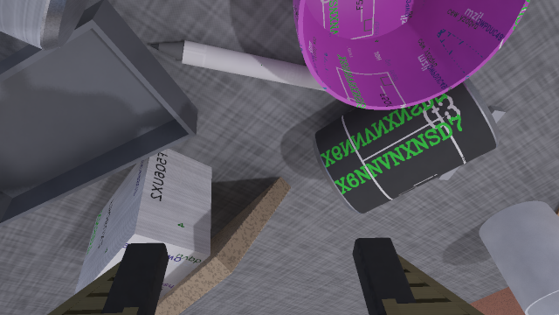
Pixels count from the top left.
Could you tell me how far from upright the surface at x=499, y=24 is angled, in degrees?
2 degrees
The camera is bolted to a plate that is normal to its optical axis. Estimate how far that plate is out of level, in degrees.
45 degrees
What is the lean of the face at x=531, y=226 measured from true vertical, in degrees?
1 degree
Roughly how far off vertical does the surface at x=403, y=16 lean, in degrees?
89 degrees
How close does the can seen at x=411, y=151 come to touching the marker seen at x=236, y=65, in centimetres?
1.3 centimetres
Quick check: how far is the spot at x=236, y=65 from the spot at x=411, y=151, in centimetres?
12.7 centimetres
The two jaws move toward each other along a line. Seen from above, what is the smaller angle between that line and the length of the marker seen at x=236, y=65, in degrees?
15 degrees
